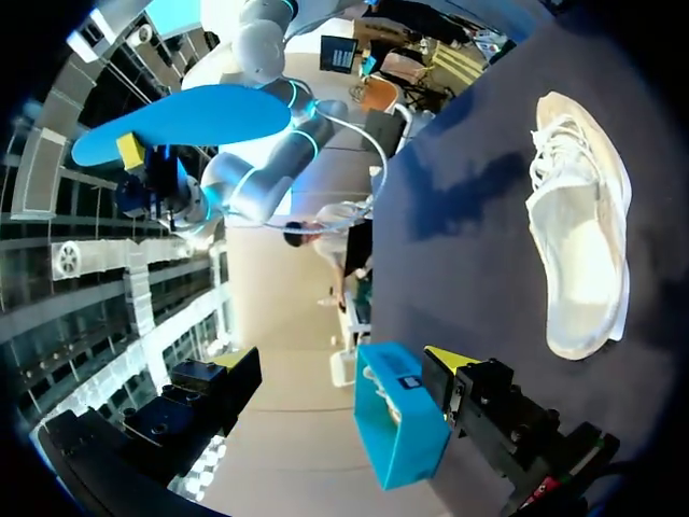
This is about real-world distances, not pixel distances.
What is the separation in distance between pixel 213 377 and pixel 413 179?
66.2cm

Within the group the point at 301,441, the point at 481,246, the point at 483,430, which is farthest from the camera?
the point at 301,441

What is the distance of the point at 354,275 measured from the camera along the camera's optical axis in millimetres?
1974

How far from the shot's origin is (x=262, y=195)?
399mm

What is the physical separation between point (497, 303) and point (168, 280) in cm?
616.8

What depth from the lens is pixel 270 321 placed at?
8.171ft

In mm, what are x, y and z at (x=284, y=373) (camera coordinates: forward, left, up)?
(2405, 680, -1287)

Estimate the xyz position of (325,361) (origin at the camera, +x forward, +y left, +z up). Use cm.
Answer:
(263.6, 20.9, -120.6)

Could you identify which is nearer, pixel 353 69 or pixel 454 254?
pixel 454 254

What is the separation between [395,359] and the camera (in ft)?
1.93

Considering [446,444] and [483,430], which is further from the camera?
[446,444]

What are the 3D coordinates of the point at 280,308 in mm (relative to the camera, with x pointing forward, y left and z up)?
(2468, 699, -504)

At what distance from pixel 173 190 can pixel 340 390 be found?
8.561 ft

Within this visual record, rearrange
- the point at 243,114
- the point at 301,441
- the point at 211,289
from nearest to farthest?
the point at 243,114
the point at 301,441
the point at 211,289

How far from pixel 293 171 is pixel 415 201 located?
1.151ft

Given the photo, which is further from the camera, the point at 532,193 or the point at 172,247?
the point at 172,247

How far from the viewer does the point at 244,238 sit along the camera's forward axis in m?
2.19

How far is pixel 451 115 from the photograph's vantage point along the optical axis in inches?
15.40

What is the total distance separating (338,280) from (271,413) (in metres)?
1.60

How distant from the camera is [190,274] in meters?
5.43

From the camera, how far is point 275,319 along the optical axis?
2.50m

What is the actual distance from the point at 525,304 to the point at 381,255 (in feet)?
2.18

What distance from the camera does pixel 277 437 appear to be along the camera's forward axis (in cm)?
163.5
